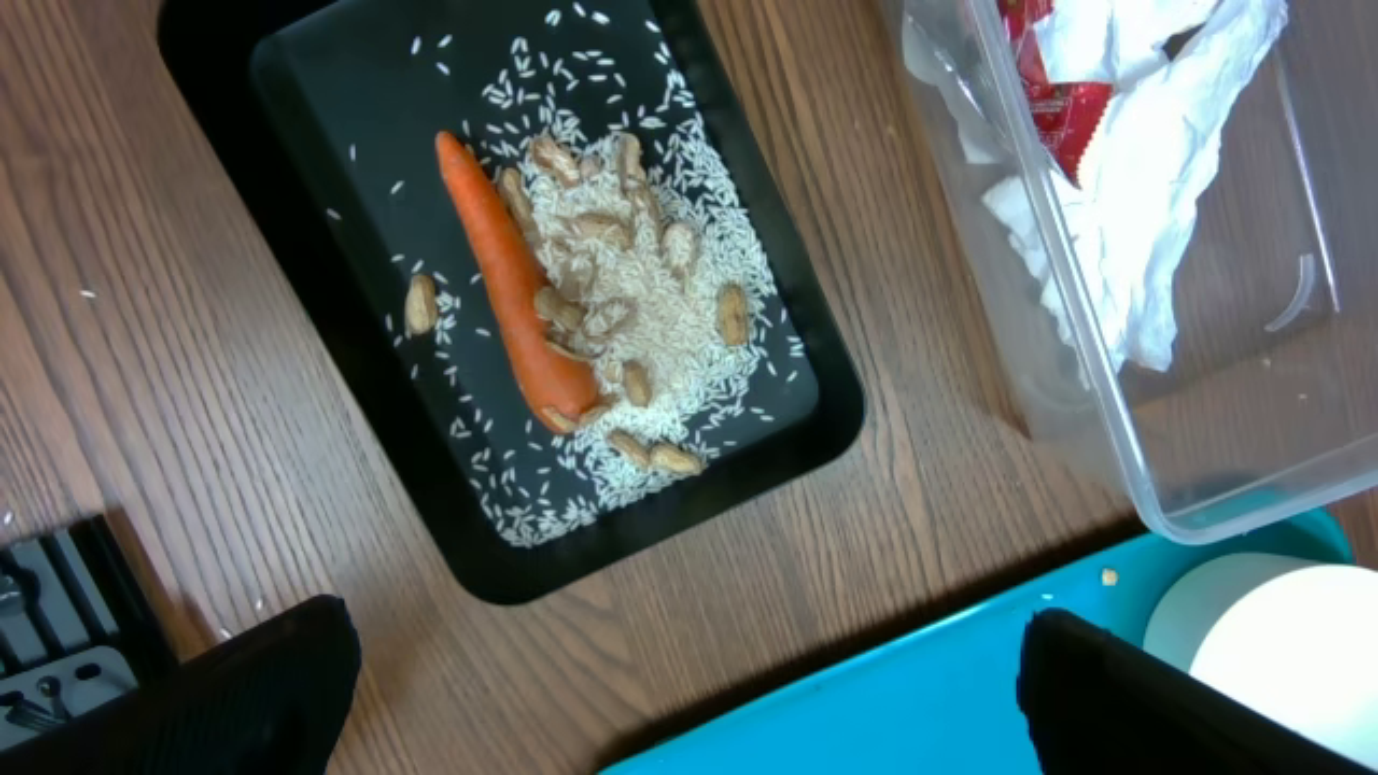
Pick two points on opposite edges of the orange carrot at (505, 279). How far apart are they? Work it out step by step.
True size ≈ 13.4 cm
Edges: (437, 142), (576, 421)
Size in pixels = √((576 − 437)² + (421 − 142)²) = 312 px
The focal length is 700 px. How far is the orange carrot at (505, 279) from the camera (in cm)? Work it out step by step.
Depth = focal length × true size / size in pixels = 700 × 13.4 / 312 = 30.1 cm
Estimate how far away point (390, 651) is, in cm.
34.0
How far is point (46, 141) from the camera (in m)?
0.298
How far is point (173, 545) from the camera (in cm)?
32.7
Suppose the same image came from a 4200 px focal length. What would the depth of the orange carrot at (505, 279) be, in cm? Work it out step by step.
Depth = focal length × true size / size in pixels = 4200 × 13.4 / 312 = 180.4 cm
